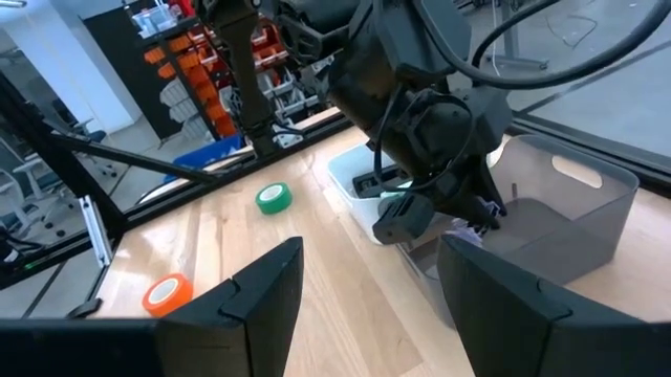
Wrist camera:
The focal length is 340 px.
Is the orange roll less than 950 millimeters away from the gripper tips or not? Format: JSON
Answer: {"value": true}
